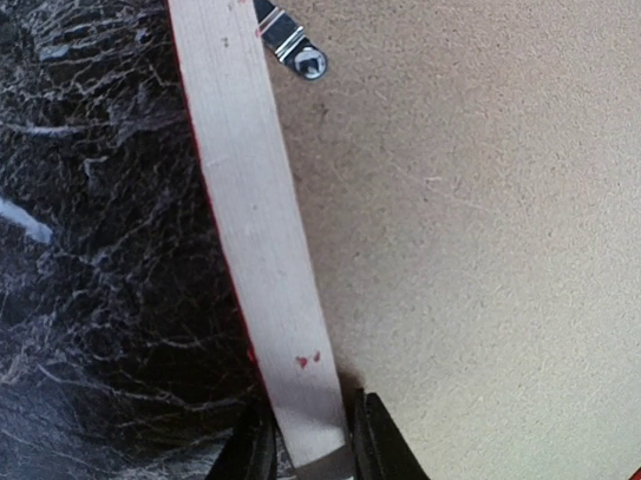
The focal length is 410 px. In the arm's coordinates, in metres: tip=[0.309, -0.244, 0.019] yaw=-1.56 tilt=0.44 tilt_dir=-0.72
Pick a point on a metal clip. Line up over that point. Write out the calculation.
Metal clip: at (282, 34)
Going straight down, the gripper lands at: (314, 412)
Gap right in the picture ~ -0.005 m
Gap up in the picture ~ 0.091 m
Picture right, in the arm's axes = (cos(yaw), sin(yaw)) = (cos(-1.56), sin(-1.56)) = (0.011, -1.000)
Picture up, in the arm's axes = (-sin(yaw), cos(yaw)) = (1.000, 0.011)
Move = gap right * picture right + gap up * picture up = -0.005 * (0.011, -1.000) + 0.091 * (1.000, 0.011) = (0.091, 0.006) m
Target = tip + move = (0.309, -0.244) + (0.091, 0.006) = (0.400, -0.238) m
Length of the move = sqrt(0.091**2 + 0.006**2) = 0.091 m
Lined up to begin with (within 0.02 m)? 0.091 >= 0.02, so no
